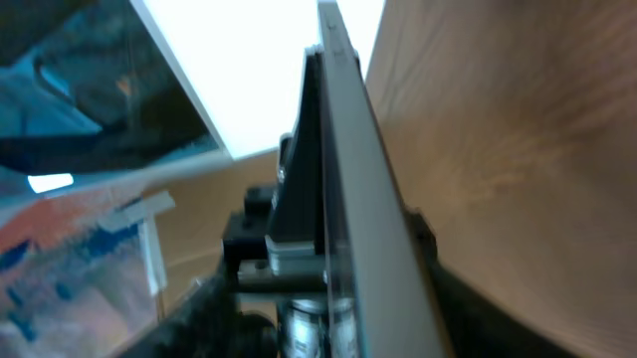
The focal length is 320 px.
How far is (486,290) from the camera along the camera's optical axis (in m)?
0.47

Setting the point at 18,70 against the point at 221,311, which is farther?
the point at 18,70

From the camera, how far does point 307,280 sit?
132mm

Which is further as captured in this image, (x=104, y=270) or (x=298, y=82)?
(x=104, y=270)

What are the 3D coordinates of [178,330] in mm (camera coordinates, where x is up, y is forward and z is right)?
(-31, 64, -27)

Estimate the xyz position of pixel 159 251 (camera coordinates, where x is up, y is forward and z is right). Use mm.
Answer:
(-169, 736, -357)

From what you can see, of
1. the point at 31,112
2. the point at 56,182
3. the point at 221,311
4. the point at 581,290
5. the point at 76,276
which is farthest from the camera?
the point at 56,182

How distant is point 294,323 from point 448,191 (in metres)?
0.41

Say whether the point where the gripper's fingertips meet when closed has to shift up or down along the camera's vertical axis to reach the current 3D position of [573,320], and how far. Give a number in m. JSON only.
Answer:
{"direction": "down", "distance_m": 0.111}

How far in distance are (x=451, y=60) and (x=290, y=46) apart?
272mm

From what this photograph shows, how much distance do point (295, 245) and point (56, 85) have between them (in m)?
0.62

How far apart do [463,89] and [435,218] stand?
0.25 m

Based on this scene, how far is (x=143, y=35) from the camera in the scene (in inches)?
19.44

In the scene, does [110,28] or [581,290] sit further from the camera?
[110,28]

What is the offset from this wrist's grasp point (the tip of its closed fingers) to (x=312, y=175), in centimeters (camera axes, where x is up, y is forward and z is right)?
(3.6, 2.9, -0.1)

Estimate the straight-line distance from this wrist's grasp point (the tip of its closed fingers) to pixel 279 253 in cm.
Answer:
3.1

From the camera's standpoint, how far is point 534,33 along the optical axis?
0.28 meters

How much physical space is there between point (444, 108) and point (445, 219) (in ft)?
0.62

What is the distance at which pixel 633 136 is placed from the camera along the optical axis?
22.6cm

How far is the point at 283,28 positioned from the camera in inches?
20.21

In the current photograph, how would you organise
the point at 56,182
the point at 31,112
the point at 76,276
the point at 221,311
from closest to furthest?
the point at 221,311 < the point at 31,112 < the point at 76,276 < the point at 56,182

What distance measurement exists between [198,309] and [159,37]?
0.51 metres

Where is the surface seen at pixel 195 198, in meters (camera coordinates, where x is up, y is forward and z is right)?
(-0.051, 0.795, -0.296)

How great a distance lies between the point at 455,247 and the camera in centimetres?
52.6

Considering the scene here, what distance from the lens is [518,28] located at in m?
0.29

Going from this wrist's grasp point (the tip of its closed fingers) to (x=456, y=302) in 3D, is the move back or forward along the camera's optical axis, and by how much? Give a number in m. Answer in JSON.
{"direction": "back", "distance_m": 0.023}

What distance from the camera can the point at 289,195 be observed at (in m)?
0.12
